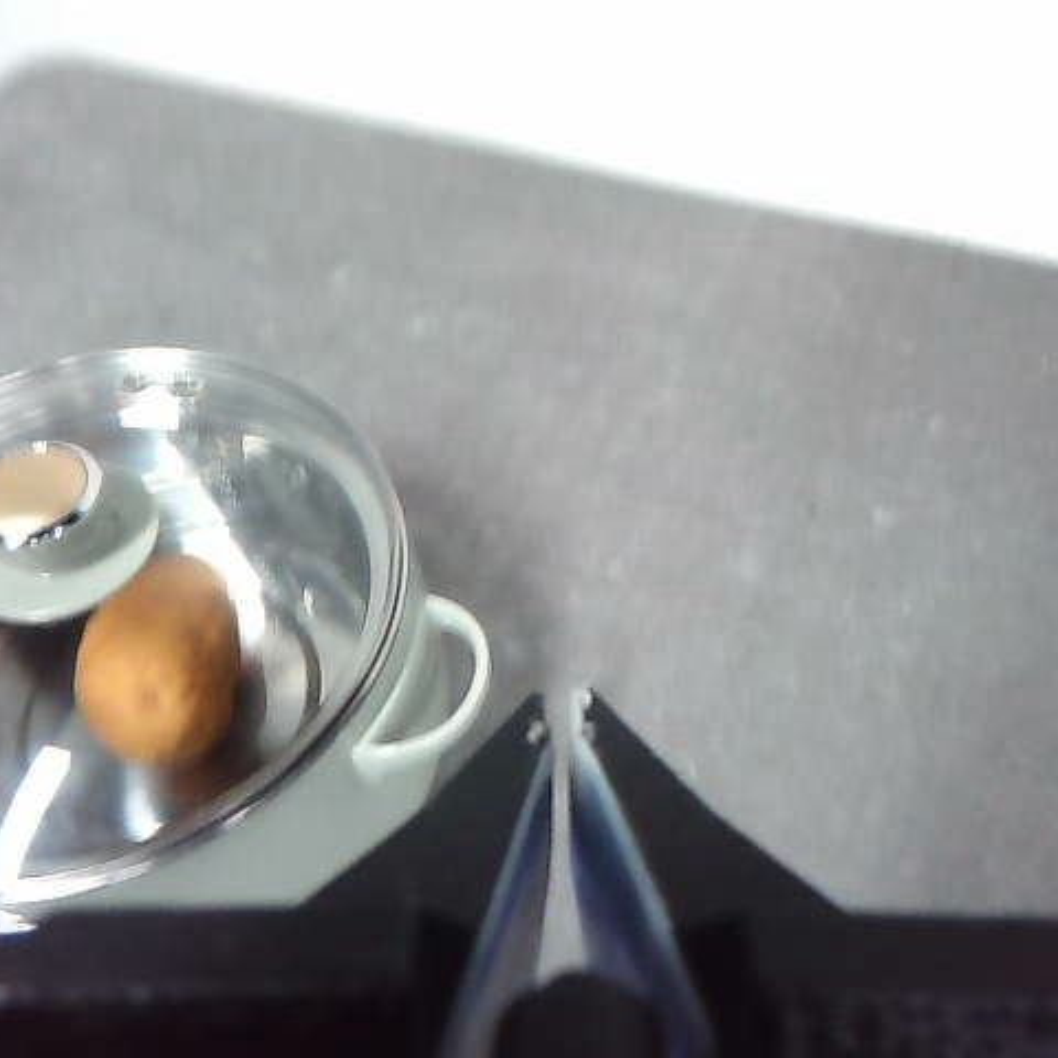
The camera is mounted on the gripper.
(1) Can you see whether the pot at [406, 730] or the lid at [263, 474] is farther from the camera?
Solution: the lid
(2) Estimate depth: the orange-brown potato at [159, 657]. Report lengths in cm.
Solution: 40.2 centimetres
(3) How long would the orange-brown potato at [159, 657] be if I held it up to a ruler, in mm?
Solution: 89 millimetres
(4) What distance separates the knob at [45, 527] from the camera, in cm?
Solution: 33.1 centimetres
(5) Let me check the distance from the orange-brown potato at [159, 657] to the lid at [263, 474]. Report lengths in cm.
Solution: 9.8 centimetres
